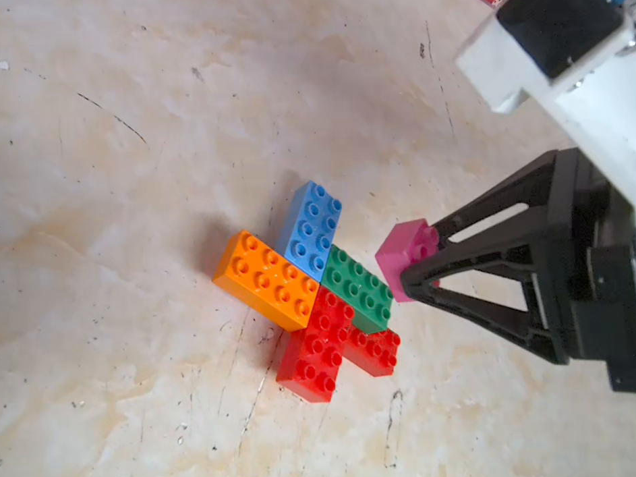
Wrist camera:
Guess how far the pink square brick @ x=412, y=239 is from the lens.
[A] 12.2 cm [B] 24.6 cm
[B]
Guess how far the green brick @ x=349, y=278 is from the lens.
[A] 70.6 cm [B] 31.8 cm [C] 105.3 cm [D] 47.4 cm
[B]
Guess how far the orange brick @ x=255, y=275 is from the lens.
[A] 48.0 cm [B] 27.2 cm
[B]
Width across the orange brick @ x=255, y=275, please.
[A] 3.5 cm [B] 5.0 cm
[A]
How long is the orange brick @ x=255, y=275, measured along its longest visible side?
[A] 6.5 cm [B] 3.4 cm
[A]
